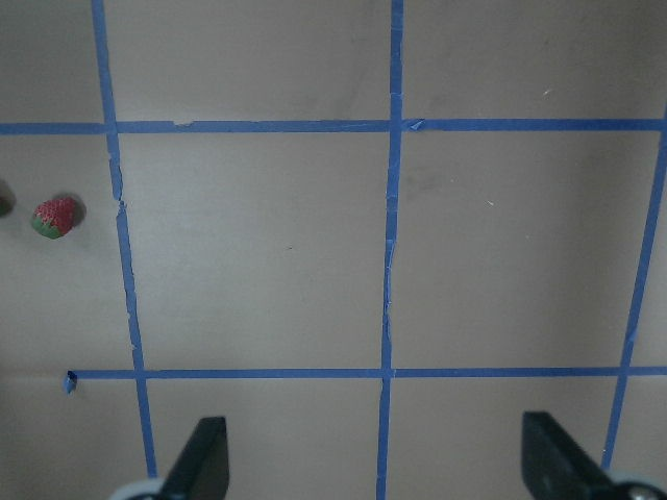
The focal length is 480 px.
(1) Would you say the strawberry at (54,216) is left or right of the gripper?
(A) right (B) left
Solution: (B) left
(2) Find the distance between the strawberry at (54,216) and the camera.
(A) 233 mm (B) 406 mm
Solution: (B) 406 mm
